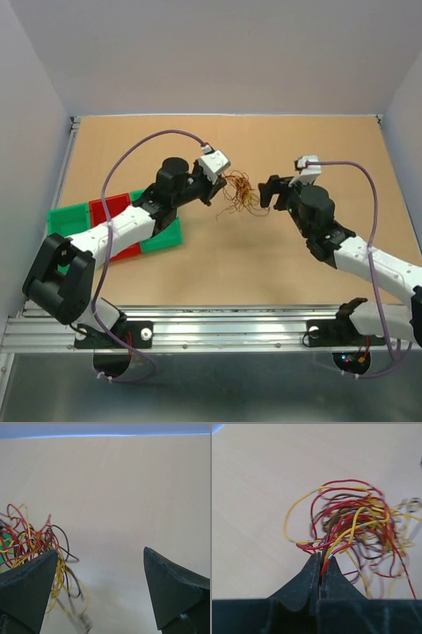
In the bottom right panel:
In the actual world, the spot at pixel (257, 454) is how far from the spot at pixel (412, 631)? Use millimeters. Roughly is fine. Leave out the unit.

462

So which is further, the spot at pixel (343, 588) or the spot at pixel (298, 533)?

spot at pixel (298, 533)

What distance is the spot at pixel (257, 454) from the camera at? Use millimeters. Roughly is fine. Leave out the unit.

443

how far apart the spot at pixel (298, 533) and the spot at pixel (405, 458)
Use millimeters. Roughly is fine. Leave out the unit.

235

